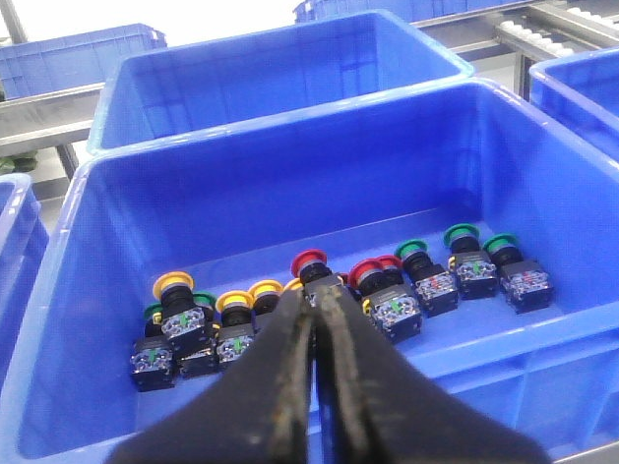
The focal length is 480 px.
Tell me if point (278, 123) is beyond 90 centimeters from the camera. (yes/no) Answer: No
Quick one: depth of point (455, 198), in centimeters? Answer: 59.0 centimeters
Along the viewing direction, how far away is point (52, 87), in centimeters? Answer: 137.1 centimeters
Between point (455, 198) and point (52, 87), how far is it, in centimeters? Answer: 125.4 centimeters
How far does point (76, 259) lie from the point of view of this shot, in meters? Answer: 0.379 meters
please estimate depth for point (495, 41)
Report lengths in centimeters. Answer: 115.8 centimeters
